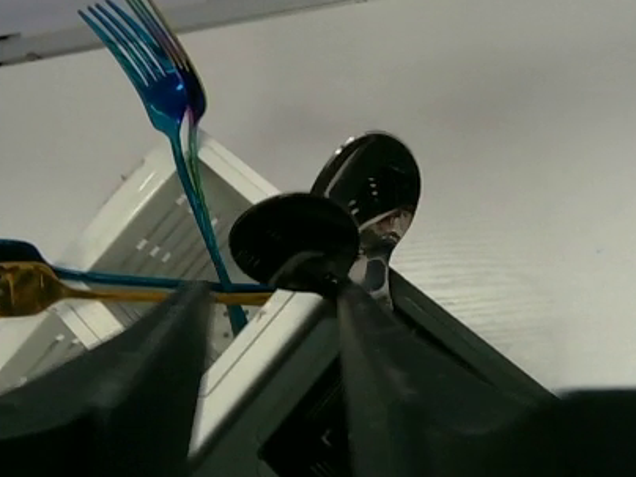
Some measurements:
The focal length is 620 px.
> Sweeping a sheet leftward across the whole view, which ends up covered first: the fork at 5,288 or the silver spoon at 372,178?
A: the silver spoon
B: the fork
A: the silver spoon
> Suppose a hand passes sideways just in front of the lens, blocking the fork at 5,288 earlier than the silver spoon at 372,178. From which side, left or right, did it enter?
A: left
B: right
A: left
